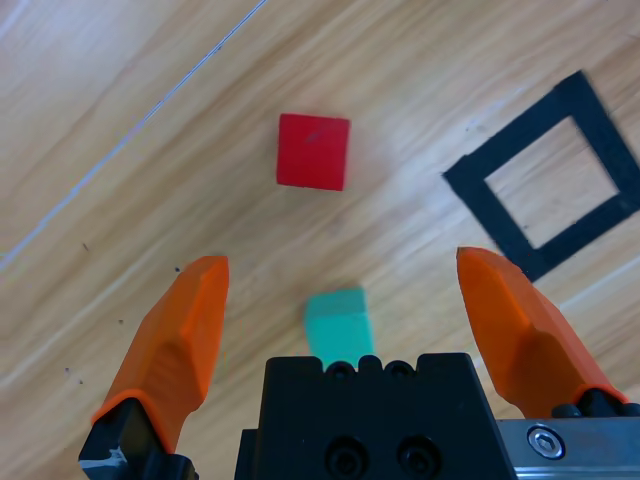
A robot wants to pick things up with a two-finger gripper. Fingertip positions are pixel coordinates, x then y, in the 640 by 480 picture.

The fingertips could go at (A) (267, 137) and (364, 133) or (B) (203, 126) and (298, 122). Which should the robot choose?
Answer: A

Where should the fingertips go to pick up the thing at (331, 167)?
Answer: [[268, 145], [364, 154]]

